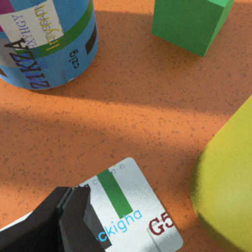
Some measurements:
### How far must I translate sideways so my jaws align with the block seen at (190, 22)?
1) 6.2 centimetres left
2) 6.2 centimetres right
2

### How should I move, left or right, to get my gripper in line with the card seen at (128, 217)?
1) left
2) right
2

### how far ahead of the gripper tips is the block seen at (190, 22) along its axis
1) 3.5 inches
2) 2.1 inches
2

